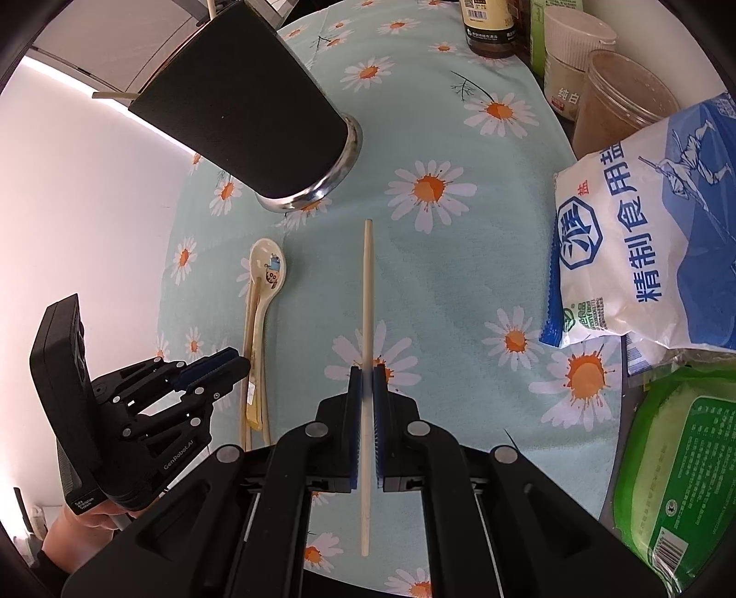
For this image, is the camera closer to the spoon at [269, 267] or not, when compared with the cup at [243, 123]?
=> No.
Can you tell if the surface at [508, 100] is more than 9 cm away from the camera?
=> Yes.
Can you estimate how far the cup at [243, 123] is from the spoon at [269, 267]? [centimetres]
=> 11.8 cm.
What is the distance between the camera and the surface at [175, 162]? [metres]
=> 1.199 m.
